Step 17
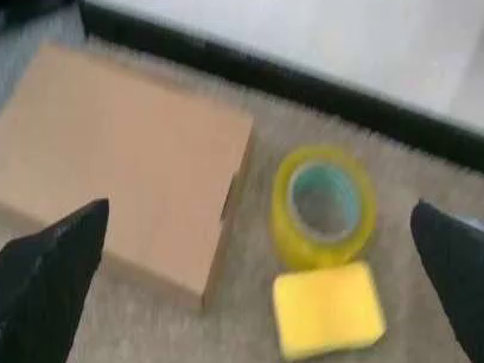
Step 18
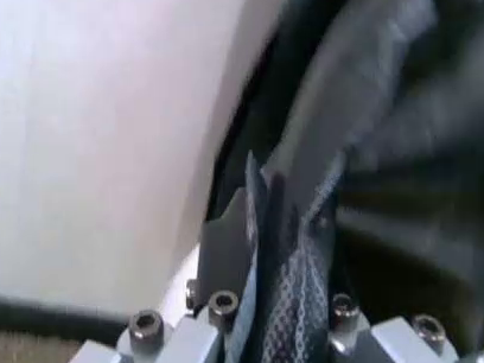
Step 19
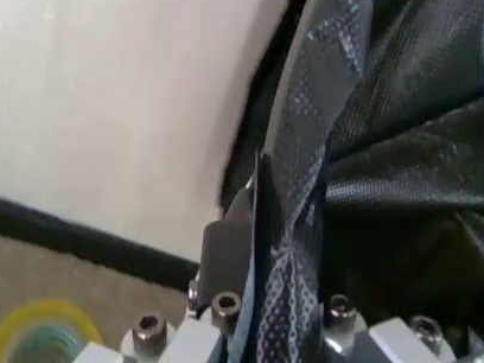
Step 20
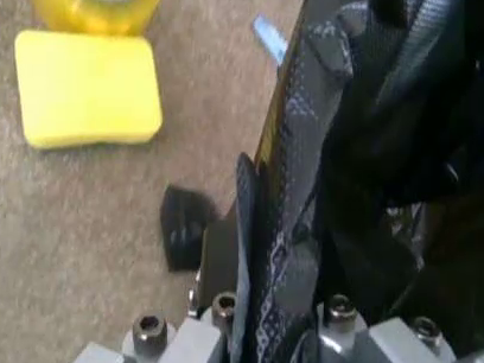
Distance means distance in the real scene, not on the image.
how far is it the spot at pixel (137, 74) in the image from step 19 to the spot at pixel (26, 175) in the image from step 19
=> 17 centimeters
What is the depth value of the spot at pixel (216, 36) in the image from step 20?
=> About 43 centimeters from the camera.
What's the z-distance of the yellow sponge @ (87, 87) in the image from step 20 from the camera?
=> I'd say 32 centimeters.
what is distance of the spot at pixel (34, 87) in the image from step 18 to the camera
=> 32 centimeters from the camera.
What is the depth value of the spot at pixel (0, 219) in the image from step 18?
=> That's 38 centimeters.
